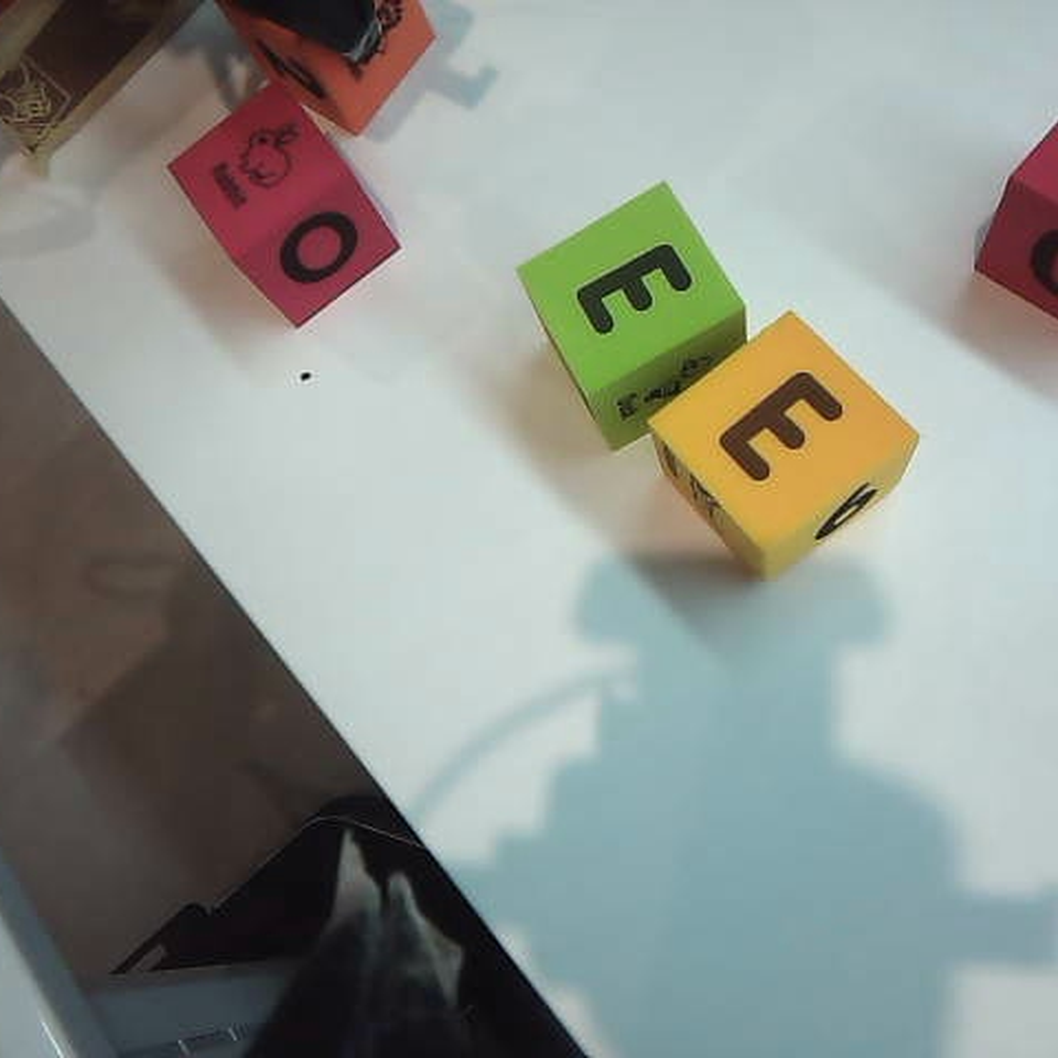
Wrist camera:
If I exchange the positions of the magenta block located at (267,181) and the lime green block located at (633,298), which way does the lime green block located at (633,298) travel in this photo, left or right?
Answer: left
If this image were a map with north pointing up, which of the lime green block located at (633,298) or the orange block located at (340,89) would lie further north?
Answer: the orange block
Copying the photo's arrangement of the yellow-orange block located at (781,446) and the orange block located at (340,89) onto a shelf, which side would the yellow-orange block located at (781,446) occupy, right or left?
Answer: right
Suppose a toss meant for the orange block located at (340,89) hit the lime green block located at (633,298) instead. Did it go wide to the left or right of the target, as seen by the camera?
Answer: right
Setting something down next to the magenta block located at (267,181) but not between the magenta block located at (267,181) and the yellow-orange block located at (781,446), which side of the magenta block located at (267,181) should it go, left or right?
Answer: left
